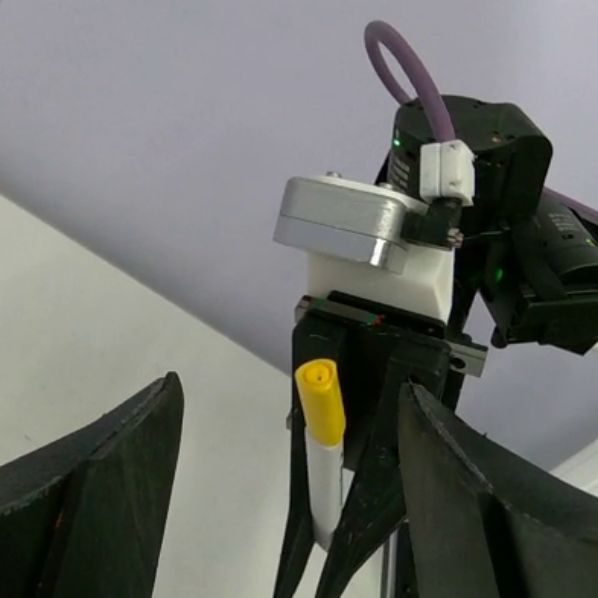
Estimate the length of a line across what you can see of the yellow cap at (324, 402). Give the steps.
Physical span ≈ 1.2 cm
Endpoints: (303, 406), (341, 399)
Span in pixels = √((341 − 303)² + (406 − 399)²) = 39 px
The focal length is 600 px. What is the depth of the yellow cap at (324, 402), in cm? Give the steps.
Distance from the camera = focal length × physical span ÷ span in pixels = 600 × 1.2 ÷ 39 = 18.5 cm
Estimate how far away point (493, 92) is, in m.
0.649
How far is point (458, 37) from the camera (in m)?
0.628
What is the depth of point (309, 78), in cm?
67.3
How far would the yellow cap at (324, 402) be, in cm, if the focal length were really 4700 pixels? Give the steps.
Distance from the camera = focal length × physical span ÷ span in pixels = 4700 × 1.2 ÷ 39 = 144.6 cm
